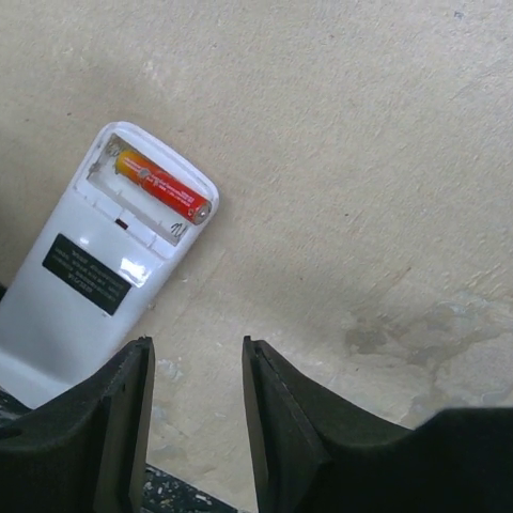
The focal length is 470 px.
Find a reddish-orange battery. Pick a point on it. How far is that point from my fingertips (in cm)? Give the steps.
Where the fingertips would meet: pixel (198, 345), depth ≈ 14.8 cm
Reddish-orange battery: pixel (137, 168), depth ≈ 17.7 cm
Forward = object depth - fingertip depth = 17.7 - 14.8 = 2.9 cm
Right of the fingertips ≈ -2.4 cm
Down from the fingertips ≈ -6.2 cm
Straight-line distance = √(forward² + right² + down²) = √(2.9² + (-2.4)² + (-6.2)²) = 7.3 cm
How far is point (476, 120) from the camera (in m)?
0.164
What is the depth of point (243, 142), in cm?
18.2
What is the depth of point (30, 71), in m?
0.194
